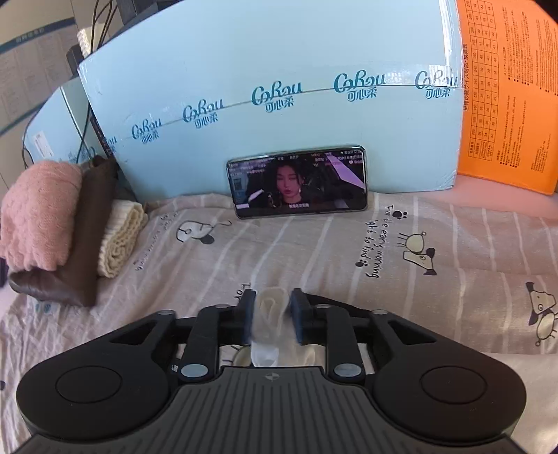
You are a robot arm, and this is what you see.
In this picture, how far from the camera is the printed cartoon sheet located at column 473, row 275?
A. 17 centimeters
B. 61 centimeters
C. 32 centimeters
A
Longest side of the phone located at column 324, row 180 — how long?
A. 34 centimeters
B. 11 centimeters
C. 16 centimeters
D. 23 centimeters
C
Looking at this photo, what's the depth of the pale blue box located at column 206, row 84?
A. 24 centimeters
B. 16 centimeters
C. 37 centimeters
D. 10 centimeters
A
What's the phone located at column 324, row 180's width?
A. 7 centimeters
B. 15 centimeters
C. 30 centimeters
A
